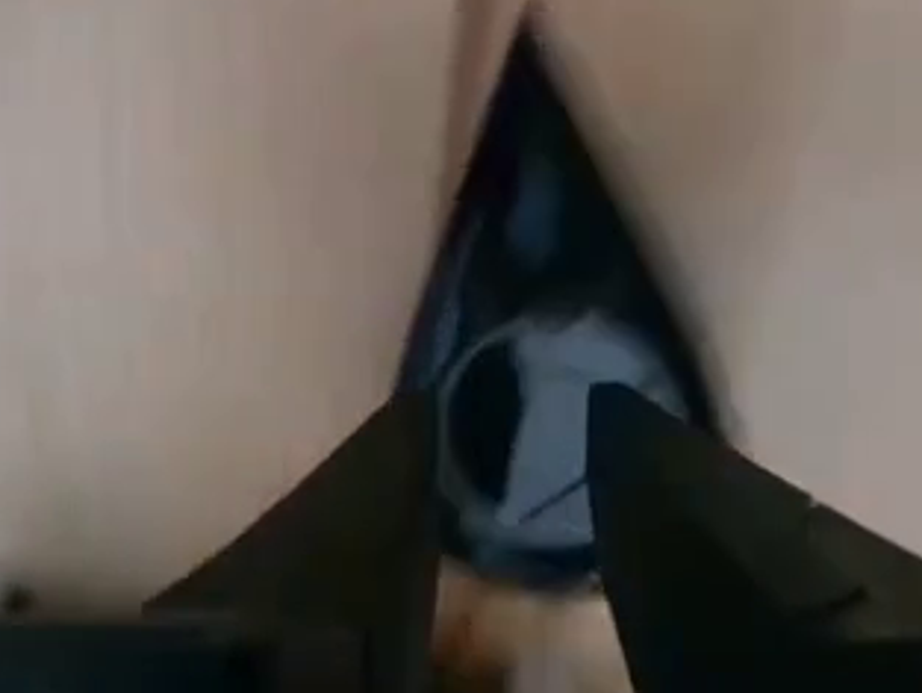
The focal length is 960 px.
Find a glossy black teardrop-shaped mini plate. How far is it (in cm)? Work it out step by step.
Pixel: (546, 319)
Edges: (398, 383), (647, 261)
Size in the image = sqrt((647 - 398)^2 + (383 - 261)^2) = 277 px
Physical size: about 4.0 cm
Depth = focal length * physical size / size in the image = 960 * 4.0 / 277 = 13.9 cm
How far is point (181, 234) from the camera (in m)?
0.136
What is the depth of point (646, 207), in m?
0.128
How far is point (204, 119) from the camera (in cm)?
12.8
